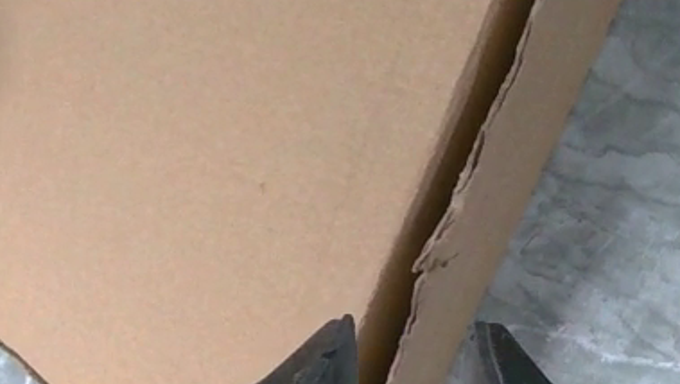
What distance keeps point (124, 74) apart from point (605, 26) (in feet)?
0.414

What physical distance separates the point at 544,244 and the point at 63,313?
0.471ft

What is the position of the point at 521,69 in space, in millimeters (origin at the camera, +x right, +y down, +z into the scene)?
(39, -26, 166)

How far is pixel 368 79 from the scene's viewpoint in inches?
6.70

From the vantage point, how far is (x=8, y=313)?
0.260 m

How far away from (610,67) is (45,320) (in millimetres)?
182

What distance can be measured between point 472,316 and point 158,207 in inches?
3.68

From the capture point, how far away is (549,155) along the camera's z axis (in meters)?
0.209

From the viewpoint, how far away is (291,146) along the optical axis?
185mm

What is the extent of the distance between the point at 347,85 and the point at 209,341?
7.9 cm

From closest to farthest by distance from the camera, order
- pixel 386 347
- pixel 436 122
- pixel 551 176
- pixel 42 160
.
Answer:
pixel 436 122, pixel 386 347, pixel 551 176, pixel 42 160

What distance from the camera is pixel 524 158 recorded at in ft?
0.636

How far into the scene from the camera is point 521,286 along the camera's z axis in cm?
21.8

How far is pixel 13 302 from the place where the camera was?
0.846 feet

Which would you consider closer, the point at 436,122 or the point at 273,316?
the point at 436,122

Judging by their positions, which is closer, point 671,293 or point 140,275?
point 671,293

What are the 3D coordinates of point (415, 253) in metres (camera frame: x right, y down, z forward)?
(0.018, 0.014, 0.176)

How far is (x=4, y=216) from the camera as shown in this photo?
0.841ft

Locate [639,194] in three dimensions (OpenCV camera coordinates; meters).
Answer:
(0.078, 0.001, 0.196)

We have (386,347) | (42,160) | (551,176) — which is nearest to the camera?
(386,347)

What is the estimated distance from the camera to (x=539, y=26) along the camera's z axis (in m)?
0.162

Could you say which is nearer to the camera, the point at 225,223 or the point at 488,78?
the point at 488,78

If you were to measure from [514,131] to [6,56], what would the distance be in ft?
0.516
